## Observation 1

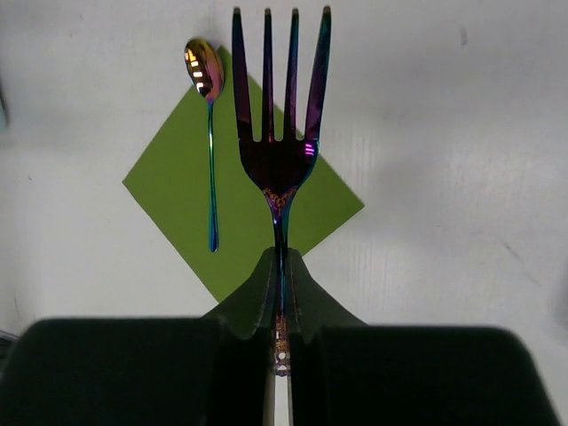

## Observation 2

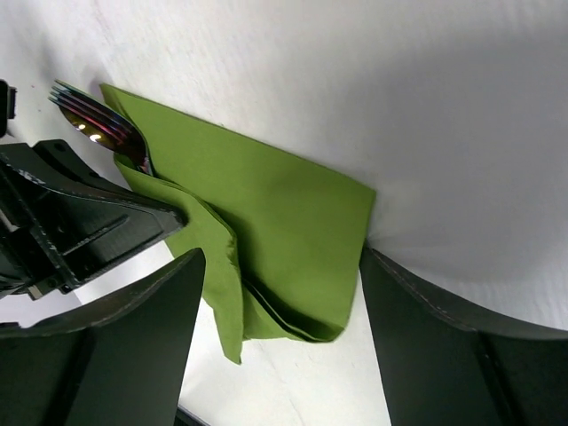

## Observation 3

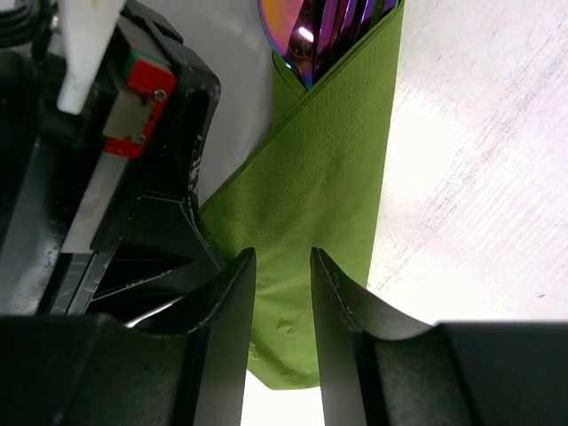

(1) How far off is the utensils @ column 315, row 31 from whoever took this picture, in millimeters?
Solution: Looks like 132 mm.
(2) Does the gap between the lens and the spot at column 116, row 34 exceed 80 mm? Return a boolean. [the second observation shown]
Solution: true
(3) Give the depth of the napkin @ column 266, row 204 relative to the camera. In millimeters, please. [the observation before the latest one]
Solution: 180 mm.
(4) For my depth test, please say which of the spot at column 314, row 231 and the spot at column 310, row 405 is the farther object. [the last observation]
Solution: It would be the spot at column 310, row 405.
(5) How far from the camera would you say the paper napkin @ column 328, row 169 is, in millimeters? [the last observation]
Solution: I'd say 148 mm.
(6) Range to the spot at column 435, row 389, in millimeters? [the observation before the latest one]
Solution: That's 79 mm.
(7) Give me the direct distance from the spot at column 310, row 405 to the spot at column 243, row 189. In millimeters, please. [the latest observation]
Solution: Around 158 mm, point to point.
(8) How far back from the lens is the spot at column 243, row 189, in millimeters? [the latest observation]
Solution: Estimated at 160 mm.
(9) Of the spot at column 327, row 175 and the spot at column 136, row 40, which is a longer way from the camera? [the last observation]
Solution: My answer is the spot at column 327, row 175.
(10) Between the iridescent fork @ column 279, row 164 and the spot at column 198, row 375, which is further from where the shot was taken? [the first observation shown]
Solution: The iridescent fork @ column 279, row 164 is deeper.
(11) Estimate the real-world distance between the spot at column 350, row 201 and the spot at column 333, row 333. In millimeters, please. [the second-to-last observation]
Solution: ~85 mm
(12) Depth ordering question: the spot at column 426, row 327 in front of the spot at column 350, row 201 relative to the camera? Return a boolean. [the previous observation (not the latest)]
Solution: true
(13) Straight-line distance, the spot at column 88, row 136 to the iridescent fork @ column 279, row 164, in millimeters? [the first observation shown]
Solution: approx 384 mm
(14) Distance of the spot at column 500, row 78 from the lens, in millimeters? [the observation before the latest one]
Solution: I'd say 97 mm.
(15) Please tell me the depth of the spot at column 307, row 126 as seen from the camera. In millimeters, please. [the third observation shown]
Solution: The depth is 140 mm.
